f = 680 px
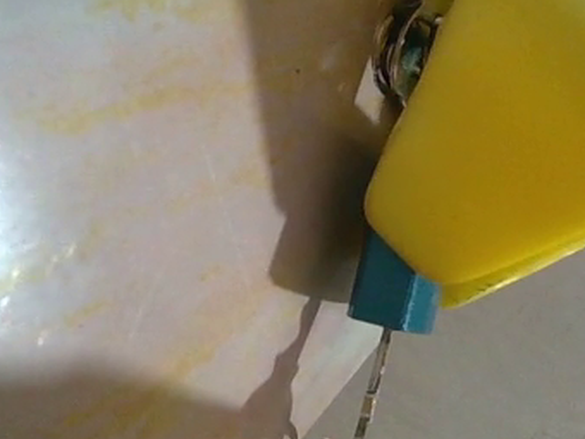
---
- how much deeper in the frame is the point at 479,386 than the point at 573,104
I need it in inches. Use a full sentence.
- The difference in camera distance, the point at 479,386 minus the point at 573,104, is 7.9 in.
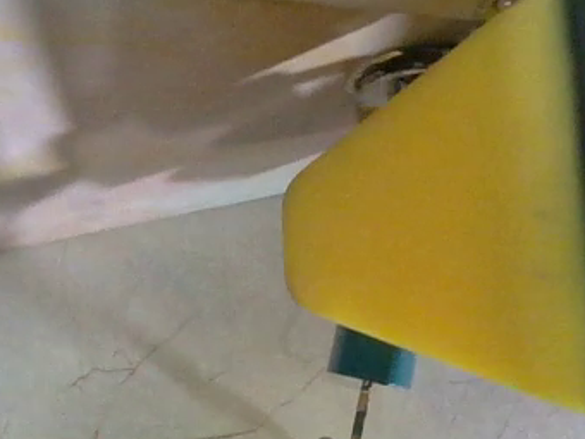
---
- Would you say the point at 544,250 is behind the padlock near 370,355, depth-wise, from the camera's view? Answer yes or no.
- No.
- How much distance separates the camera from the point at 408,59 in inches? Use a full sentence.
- From the viewpoint of this photo, the point at 408,59 is 3.6 in away.
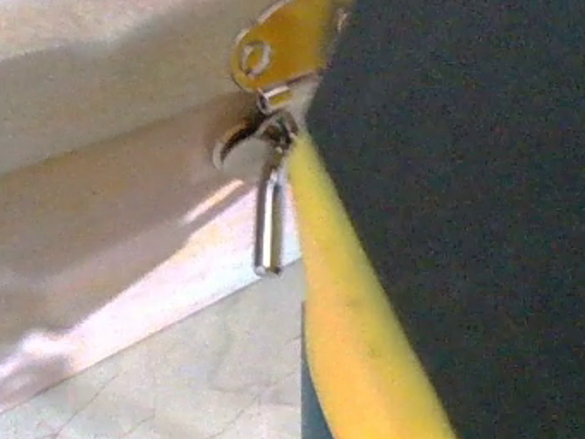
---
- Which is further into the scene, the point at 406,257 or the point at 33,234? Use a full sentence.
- Between the point at 406,257 and the point at 33,234, the more distant from the lens is the point at 33,234.
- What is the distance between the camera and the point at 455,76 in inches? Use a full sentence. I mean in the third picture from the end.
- The distance between the lens and the point at 455,76 is 2.6 in.
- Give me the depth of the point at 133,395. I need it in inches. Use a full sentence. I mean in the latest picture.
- The range from the camera to the point at 133,395 is 5.5 in.
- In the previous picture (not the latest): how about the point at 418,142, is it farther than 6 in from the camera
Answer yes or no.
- No.
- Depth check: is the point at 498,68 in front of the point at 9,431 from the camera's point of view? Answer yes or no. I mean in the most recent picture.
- Yes.
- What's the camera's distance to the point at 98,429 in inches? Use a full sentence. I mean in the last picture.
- From where the picture was taken, the point at 98,429 is about 5.3 in away.
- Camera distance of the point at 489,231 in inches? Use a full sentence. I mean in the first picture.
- From the look of it, the point at 489,231 is 2.7 in from the camera.
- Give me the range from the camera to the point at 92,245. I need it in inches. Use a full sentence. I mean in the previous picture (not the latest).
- The point at 92,245 appears at a camera distance of 4.7 in.
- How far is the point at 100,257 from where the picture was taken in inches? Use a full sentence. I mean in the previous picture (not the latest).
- The camera sees the point at 100,257 at a depth of 4.7 in.
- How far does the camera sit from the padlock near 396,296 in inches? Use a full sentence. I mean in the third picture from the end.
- The distance between the lens and the padlock near 396,296 is 3.0 in.
